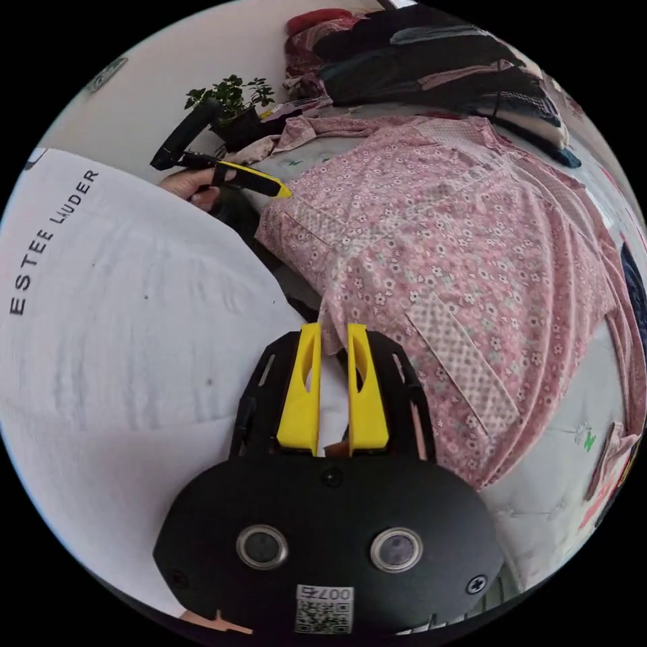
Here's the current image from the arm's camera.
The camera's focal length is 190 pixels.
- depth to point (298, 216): 10.7 inches
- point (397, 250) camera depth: 7.5 inches
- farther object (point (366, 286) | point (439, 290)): Point (366, 286)
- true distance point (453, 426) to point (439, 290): 5.3 inches
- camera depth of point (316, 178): 11.5 inches
